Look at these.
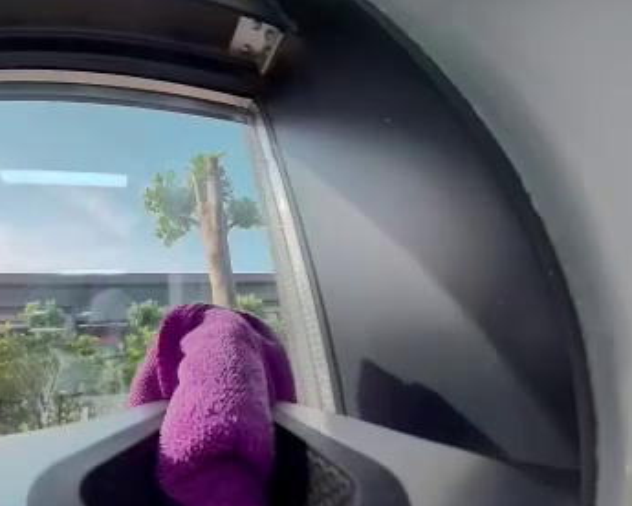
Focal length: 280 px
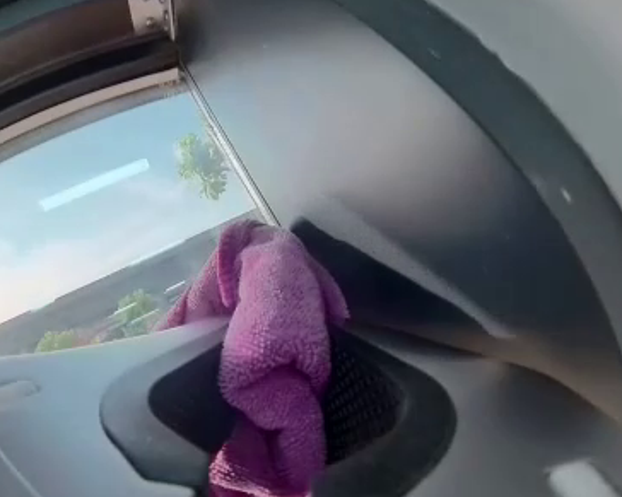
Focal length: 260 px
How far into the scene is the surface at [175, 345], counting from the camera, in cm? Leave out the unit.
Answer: 7.5
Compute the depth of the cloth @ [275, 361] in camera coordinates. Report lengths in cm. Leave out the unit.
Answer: 8.1
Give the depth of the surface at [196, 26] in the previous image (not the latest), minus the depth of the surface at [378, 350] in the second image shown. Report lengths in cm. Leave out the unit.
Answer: 10.8
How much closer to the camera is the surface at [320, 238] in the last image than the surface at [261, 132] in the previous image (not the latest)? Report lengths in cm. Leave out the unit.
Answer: 12.4
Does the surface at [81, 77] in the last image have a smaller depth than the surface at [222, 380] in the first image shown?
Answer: no
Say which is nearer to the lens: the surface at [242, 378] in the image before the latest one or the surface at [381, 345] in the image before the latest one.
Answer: surface at [242, 378] in the image before the latest one
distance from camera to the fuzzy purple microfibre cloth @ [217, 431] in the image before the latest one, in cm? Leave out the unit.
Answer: 6.2
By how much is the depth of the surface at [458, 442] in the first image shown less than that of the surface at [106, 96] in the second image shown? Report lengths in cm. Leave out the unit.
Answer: 3.8
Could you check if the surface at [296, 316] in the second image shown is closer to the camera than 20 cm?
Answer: yes
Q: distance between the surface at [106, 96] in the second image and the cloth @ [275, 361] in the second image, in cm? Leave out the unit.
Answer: 23.1
